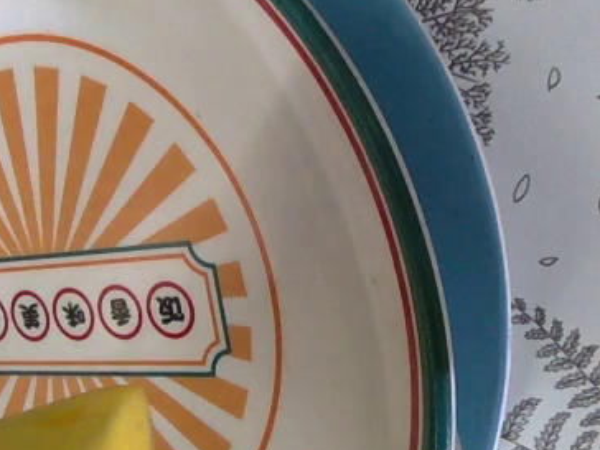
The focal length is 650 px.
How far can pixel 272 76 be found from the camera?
0.366ft

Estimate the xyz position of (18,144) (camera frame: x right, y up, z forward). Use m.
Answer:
(-0.064, 0.019, 0.155)

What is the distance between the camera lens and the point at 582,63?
0.110m

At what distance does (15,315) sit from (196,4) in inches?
3.70

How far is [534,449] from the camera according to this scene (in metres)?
0.130

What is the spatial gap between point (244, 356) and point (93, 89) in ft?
0.213

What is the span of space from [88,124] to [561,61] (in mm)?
99

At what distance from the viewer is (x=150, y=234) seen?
0.142 m

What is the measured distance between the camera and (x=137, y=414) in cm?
9.4

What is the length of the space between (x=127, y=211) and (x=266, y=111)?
0.146 ft

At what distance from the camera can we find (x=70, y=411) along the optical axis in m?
0.088

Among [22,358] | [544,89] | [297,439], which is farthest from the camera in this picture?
[22,358]

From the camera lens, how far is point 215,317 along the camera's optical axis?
0.453 ft

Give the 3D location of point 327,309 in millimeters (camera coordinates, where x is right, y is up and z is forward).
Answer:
(5, -15, 122)

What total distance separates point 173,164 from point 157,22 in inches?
1.12

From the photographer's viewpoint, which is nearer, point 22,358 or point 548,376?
point 548,376

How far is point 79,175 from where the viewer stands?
0.485ft

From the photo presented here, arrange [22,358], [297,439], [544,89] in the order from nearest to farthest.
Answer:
[544,89], [297,439], [22,358]

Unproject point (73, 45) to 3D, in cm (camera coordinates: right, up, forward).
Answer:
(-4.8, 3.8, 13.9)

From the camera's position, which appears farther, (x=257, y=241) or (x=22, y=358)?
(x=22, y=358)

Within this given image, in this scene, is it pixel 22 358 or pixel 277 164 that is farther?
pixel 22 358

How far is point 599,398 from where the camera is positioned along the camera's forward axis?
122 mm

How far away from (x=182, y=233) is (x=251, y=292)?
0.064 ft
